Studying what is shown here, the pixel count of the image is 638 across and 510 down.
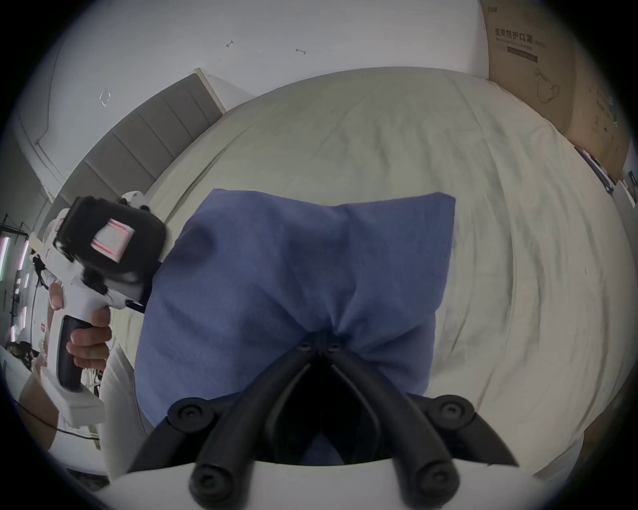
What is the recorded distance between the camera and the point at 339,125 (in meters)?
0.249

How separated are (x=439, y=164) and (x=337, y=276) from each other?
159mm

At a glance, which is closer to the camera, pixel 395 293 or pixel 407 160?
pixel 395 293

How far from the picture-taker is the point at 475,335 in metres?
0.085

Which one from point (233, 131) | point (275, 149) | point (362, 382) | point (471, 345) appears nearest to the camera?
point (362, 382)

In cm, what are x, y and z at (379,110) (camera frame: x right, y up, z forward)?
(10.4, 24.9, 25.0)

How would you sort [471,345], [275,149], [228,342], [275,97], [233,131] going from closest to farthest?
[471,345] → [228,342] → [275,149] → [233,131] → [275,97]

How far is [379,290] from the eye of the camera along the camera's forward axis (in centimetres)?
10.9

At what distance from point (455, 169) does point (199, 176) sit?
0.437m

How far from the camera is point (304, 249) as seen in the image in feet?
0.431

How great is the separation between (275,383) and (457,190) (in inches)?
7.64

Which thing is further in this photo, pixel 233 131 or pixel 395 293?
pixel 233 131

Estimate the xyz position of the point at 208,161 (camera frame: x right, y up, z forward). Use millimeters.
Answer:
(-258, 221, 360)

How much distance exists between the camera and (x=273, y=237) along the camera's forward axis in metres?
0.136

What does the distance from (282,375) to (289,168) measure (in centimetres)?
22.1

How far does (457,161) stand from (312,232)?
176 mm

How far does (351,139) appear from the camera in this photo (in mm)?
216

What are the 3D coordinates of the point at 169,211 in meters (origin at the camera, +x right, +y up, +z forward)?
(-0.299, 0.088, 0.297)

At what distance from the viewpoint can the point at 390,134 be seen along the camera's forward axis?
0.201m

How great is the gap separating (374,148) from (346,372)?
0.221 meters

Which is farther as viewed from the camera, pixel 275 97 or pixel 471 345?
pixel 275 97

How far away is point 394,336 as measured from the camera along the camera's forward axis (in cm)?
9.6

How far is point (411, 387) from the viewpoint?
8.2 centimetres
